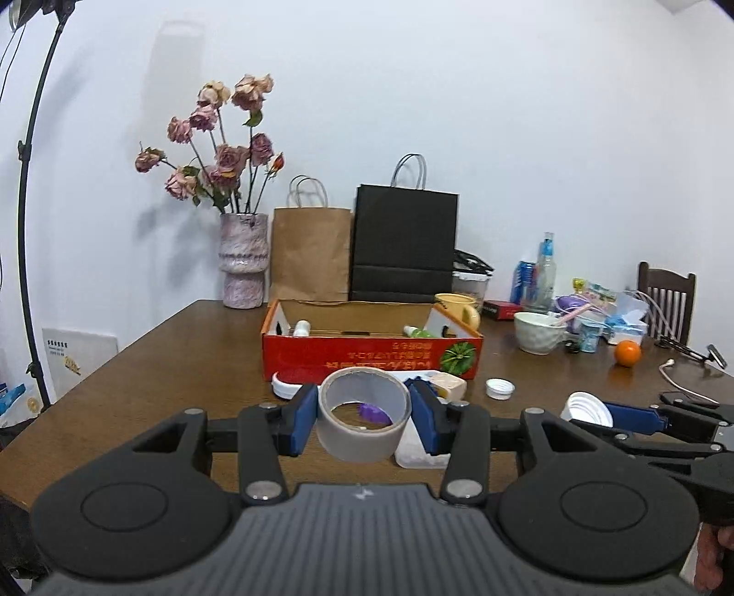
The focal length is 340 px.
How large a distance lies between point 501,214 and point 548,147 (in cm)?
29.8

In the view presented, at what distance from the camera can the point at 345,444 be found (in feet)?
0.435

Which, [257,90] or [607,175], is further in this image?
[607,175]

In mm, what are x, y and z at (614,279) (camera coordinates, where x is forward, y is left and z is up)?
(1017, -918, 96)

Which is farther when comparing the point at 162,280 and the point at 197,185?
the point at 162,280

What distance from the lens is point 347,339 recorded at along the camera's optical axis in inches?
18.43

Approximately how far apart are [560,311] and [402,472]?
2.262ft

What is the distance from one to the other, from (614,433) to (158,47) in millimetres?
1350

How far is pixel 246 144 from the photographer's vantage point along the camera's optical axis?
2.759 feet

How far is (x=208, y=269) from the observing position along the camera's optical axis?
91.8cm

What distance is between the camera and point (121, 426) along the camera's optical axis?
30.3 centimetres

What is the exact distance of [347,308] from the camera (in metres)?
0.697

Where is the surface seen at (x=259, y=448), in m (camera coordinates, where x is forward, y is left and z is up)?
(0.076, 0.026, -0.035)

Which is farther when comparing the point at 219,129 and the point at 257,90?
the point at 219,129

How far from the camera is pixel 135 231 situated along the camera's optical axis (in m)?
0.864

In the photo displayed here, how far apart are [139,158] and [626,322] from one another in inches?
52.67

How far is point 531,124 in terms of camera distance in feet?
2.874
